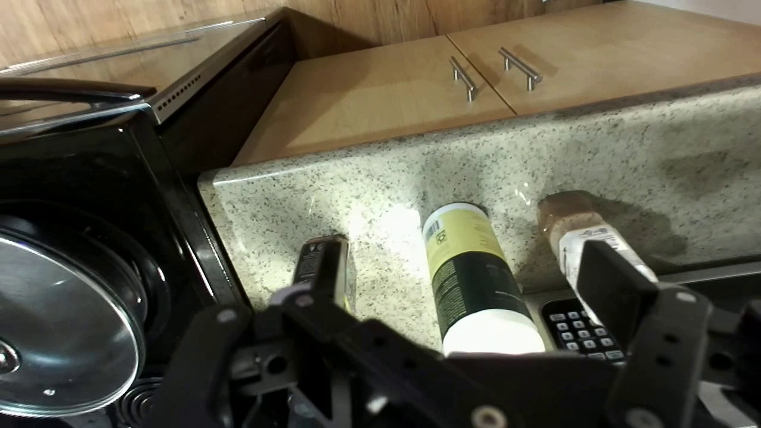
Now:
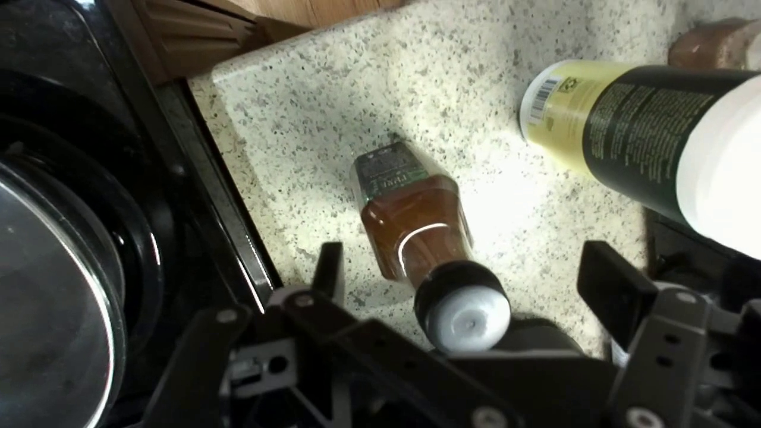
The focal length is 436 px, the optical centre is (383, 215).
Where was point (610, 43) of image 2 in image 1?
[494, 194]
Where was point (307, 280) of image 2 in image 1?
[267, 305]
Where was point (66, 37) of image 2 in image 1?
[123, 177]
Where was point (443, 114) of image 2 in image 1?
[369, 222]
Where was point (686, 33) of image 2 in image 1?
[552, 195]
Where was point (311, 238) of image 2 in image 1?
[272, 281]
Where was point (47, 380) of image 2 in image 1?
[97, 352]
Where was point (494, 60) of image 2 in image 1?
[408, 195]
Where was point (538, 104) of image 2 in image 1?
[428, 236]
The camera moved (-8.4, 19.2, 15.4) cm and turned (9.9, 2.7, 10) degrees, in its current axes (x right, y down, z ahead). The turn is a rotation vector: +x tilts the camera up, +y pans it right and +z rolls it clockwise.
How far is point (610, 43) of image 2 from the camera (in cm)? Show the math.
In image 1: (494, 194)
Lens distortion: small
With the camera's turn undone = (494, 194) rotated by (-9.9, -2.7, -10) degrees = (474, 252)
Parallax in y = 252 - 43 = 209 px
Pixels from centre = 252 - 215 = 37 px
Depth = (focal length * move down - pixels from centre * move ahead) / parallax = (436 * 19.2 - 37 * 15.4) / 209 = (8371.2 - 569.8) / 209 = 7801.4 / 209 = 37.3 cm
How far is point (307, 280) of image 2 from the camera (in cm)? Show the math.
In image 1: (267, 305)
Lens distortion: small
With the camera's turn undone = (267, 305) rotated by (-9.9, -2.7, -10) degrees = (263, 411)
Parallax in y = 411 - 280 = 131 px
Pixels from centre = 411 - 215 = 196 px
Depth = (focal length * move down - pixels from centre * move ahead) / parallax = (436 * 19.2 - 196 * 15.4) / 131 = (8371.2 - 3018.4) / 131 = 5352.8 / 131 = 40.9 cm
